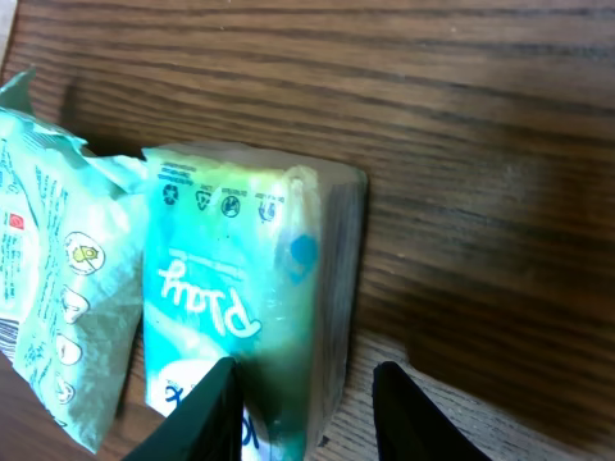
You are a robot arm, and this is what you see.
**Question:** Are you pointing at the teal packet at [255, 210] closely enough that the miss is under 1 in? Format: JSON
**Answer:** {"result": false}

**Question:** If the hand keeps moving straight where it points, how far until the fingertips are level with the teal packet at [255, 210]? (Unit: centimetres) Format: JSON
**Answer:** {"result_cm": 0.6}

